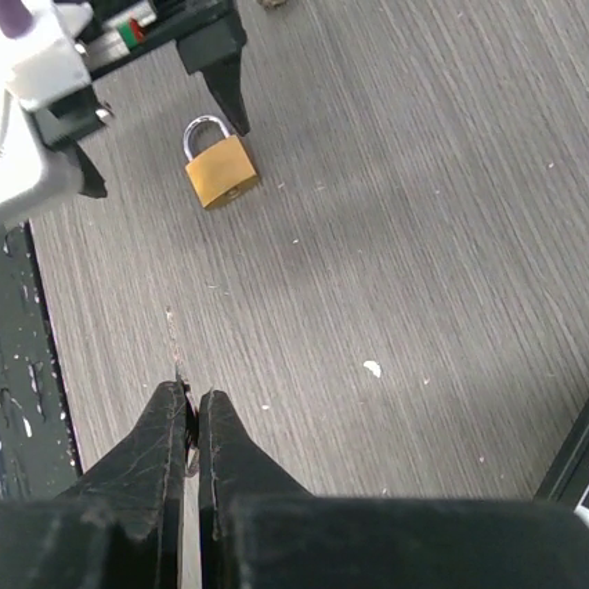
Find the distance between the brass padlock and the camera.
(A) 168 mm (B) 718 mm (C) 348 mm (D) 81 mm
(C) 348 mm
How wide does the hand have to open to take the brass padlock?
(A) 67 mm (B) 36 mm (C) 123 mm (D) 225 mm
(B) 36 mm
